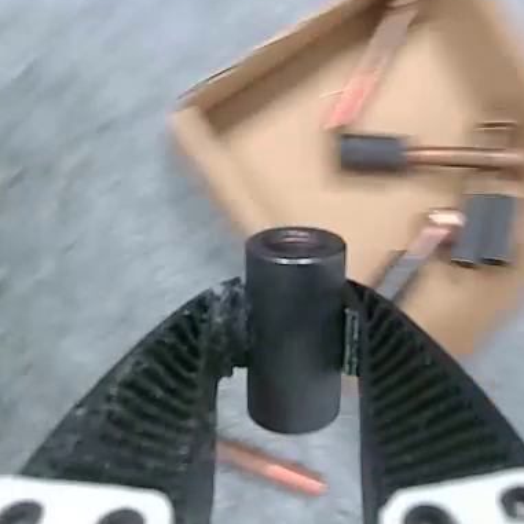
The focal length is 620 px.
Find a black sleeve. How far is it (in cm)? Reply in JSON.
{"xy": [296, 329], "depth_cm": 12.2}
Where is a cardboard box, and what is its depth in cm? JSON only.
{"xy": [211, 153], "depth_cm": 25.0}
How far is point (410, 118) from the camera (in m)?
0.32
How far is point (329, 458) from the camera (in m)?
0.28
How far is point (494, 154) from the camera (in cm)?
31.0
